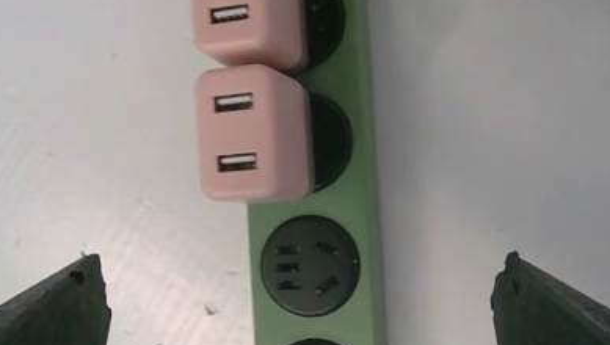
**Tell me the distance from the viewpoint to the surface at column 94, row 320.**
13.7cm

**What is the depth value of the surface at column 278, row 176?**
20.1cm

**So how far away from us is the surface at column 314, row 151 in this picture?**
24.3cm

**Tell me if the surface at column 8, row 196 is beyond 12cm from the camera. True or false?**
true

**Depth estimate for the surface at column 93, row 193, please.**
29.7cm

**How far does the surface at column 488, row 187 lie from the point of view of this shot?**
25.9cm

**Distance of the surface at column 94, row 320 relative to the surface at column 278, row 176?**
7.8cm

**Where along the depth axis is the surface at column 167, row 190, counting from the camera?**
28.9cm

